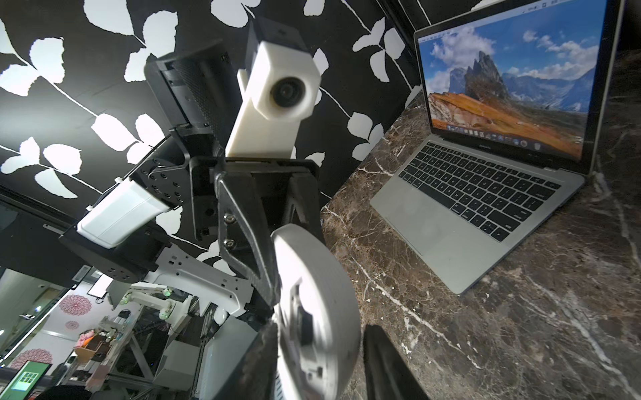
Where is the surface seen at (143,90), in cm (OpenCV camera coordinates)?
(-43.3, -26.8, 55.6)

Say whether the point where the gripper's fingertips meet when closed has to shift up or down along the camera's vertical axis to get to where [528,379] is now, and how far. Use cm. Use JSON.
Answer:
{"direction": "down", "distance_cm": 12.2}

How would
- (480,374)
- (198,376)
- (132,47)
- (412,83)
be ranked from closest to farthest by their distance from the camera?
1. (480,374)
2. (132,47)
3. (412,83)
4. (198,376)

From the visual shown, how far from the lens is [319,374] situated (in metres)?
0.089

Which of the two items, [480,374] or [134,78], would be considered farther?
[134,78]

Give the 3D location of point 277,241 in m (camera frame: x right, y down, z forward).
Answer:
(-0.020, 0.017, 0.114)

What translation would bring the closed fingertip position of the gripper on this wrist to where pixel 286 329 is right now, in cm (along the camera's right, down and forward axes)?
(-1.6, 0.5, 1.4)

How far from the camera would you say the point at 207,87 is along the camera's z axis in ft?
0.555

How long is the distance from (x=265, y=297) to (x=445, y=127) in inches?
20.21

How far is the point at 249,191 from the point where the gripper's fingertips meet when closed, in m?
0.080

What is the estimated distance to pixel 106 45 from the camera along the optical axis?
0.508 meters

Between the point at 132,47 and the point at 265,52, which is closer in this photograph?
the point at 265,52

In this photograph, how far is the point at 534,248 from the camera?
0.954 ft

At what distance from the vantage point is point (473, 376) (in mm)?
271

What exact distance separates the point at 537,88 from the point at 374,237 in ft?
1.128

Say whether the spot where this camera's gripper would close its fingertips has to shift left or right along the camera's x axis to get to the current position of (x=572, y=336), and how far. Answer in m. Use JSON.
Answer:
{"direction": "right", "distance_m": 0.263}

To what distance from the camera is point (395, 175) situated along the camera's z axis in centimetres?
55.9

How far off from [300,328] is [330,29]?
0.722 metres

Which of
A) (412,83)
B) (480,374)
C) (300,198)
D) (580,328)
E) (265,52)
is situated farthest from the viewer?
(412,83)

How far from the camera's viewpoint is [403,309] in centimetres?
37.8

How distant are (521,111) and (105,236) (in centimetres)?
59.5

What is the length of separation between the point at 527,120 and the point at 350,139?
0.473 metres

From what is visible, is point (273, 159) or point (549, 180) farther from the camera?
point (549, 180)

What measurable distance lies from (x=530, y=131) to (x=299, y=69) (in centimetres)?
38.2

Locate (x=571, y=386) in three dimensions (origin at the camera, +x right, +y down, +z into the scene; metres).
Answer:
(0.246, 0.163, 0.216)

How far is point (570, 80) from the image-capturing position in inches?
9.92

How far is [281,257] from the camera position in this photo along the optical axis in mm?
110
